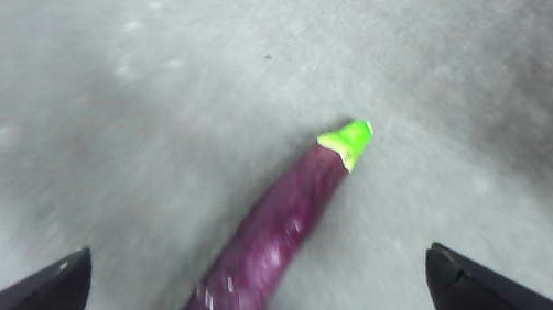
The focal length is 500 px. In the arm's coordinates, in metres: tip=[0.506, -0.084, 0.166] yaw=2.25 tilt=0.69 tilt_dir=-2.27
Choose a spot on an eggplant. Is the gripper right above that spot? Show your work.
Eggplant: at (252, 276)
Where the gripper would land: (303, 294)
Error right in the image ≈ -0.021 m
Error up in the image ≈ 0.007 m
Image right, in the arm's axes = (cos(yaw), sin(yaw)) = (cos(2.25), sin(2.25)) = (-0.628, 0.778)
Image up, in the arm's axes = (-sin(yaw), cos(yaw)) = (-0.778, -0.628)
Move = error right × image right + error up × image up = -0.021 × (-0.628, 0.778) + 0.007 × (-0.778, -0.628) = (0.008, -0.021) m
New position = tip + move = (0.506, -0.084) + (0.008, -0.021) = (0.514, -0.105) m
Distance to move = √(0.008² + (-0.021)²) = 0.022 m
Lined up (within 0.02 m)? 0.022 ≥ 0.02, so no
